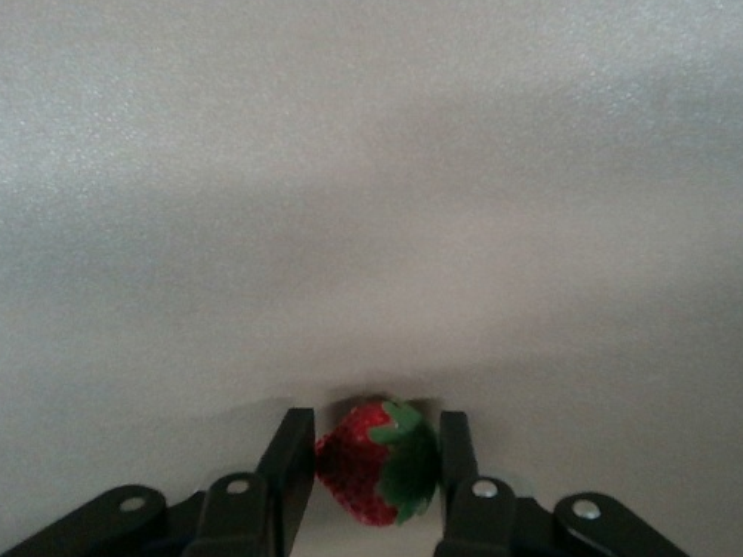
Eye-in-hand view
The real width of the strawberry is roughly 0.031 m.
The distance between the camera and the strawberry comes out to 0.142 m.
